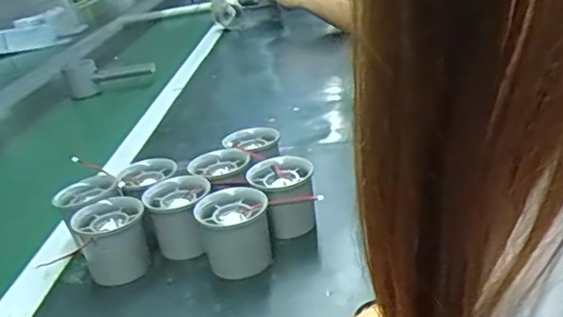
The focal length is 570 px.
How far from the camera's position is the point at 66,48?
1.651m

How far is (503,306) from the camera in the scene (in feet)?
0.542

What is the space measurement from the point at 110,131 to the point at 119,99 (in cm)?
6.1

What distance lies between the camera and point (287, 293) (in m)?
0.422

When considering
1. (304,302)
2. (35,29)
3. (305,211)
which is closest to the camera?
(304,302)

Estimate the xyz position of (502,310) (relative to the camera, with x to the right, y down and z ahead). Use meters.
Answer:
(0.064, 0.044, 0.166)

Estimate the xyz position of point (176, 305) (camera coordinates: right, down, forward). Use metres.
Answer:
(-0.078, 0.109, 0.426)

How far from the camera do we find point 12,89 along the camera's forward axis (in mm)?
1308

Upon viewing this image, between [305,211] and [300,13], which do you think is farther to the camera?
[300,13]

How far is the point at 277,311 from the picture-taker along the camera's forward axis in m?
0.409

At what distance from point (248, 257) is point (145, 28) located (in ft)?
4.538

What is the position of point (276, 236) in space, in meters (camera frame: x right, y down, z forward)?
(-0.004, 0.065, 0.480)

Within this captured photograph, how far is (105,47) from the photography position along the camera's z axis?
1.613 metres

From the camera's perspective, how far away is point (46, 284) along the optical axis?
0.471 metres

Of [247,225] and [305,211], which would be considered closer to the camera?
[247,225]

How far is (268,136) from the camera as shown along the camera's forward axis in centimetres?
58.9

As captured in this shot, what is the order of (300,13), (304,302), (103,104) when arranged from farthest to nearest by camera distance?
(300,13) → (103,104) → (304,302)

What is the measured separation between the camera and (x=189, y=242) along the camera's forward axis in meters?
0.479

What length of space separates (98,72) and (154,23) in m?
0.718

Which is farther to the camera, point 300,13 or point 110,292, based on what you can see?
point 300,13

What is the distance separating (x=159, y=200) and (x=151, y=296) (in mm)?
82

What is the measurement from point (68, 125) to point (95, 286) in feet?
1.919

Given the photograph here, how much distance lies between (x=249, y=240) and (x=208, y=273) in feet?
0.161
